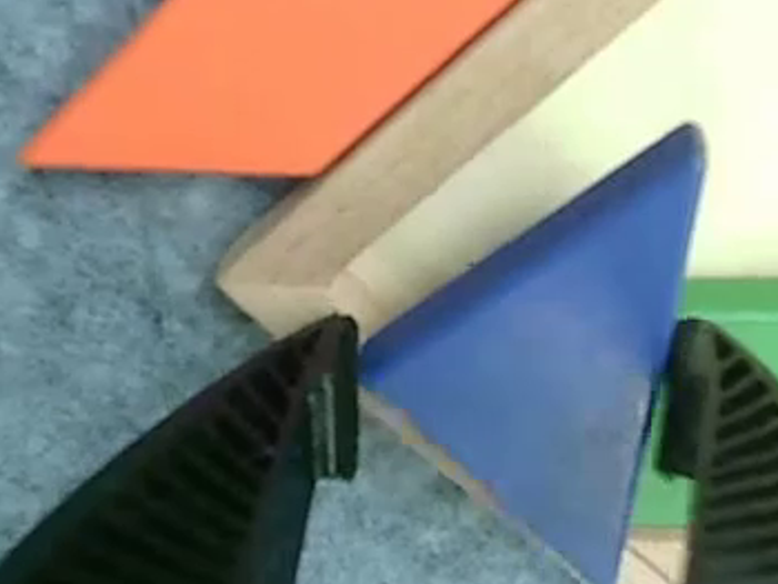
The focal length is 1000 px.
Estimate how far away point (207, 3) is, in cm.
10.5
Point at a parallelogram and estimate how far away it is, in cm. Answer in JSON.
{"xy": [338, 5], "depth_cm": 10.5}
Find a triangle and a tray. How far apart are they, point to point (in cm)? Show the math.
Triangle: at (547, 363), depth ≈ 11.1 cm
Tray: at (447, 127), depth ≈ 11.1 cm
Difference across the image ≈ 2.8 cm
Depth difference = 11.1 - 11.1 = 0.0 cm
Straight-line distance = √(difference across the image² + depth difference²) = √(2.8² + 0.0²) = 2.8 cm
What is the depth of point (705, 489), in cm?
9.3
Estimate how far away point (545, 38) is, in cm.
10.6
